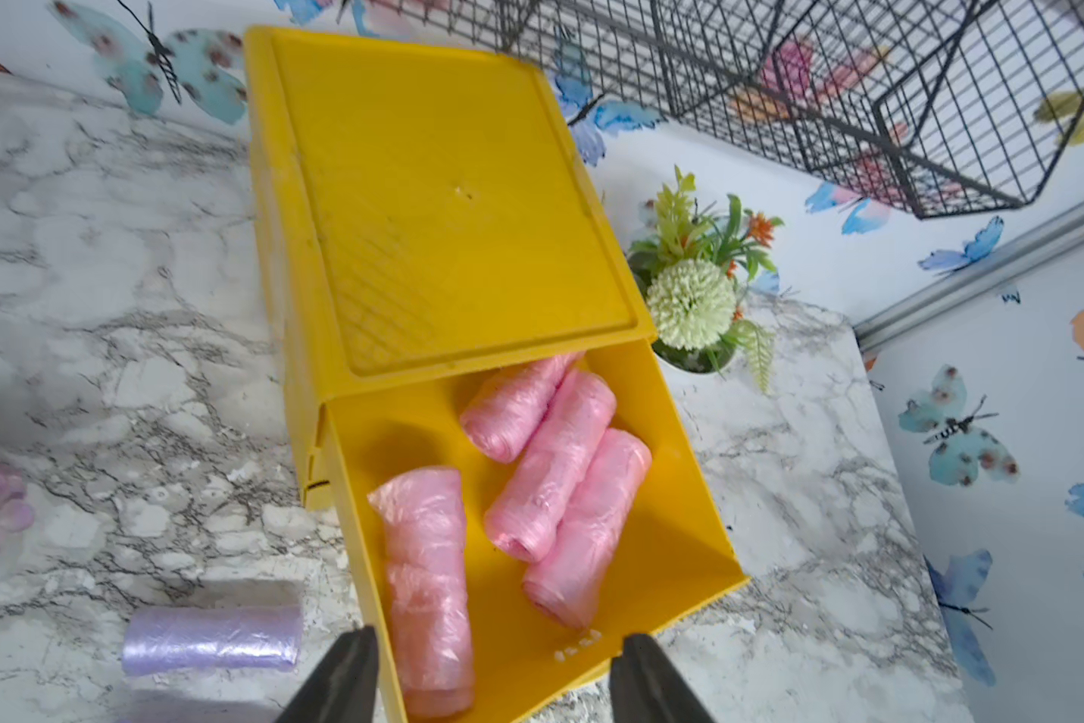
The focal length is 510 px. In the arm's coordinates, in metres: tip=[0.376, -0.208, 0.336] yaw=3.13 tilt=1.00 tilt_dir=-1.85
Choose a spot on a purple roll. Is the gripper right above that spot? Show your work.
Purple roll: pixel (176, 636)
Going straight down, the gripper lands at: (322, 647)
Offset right in the picture ≈ -0.090 m
Offset up in the picture ≈ 0.006 m
Picture right, in the arm's axes = (cos(yaw), sin(yaw)) = (cos(3.13), sin(3.13)) = (-1.000, 0.012)
Picture up, in the arm's axes = (-sin(yaw), cos(yaw)) = (-0.012, -1.000)
Move = offset right × picture right + offset up × picture up = -0.090 × (-1.000, 0.012) + 0.006 × (-0.012, -1.000) = (0.090, -0.007) m
Target = tip + move = (0.376, -0.208) + (0.090, -0.007) = (0.466, -0.215) m
Distance to move = √(0.090² + (-0.007)²) = 0.090 m
Lined up (within 0.02 m)? 0.090 ≥ 0.02, so no
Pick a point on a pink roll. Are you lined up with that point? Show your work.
Pink roll: pixel (520, 523)
Going straight down, the gripper lands at: (322, 647)
Offset right in the picture ≈ 0.069 m
Offset up in the picture ≈ 0.051 m
Picture right, in the arm's axes = (cos(yaw), sin(yaw)) = (cos(3.13), sin(3.13)) = (-1.000, 0.012)
Picture up, in the arm's axes = (-sin(yaw), cos(yaw)) = (-0.012, -1.000)
Move = offset right × picture right + offset up × picture up = 0.069 × (-1.000, 0.012) + 0.051 × (-0.012, -1.000) = (-0.070, -0.050) m
Target = tip + move = (0.376, -0.208) + (-0.070, -0.050) = (0.306, -0.258) m
Distance to move = √((-0.070)² + (-0.050)²) = 0.086 m
Lined up (within 0.02 m)? 0.086 ≥ 0.02, so no
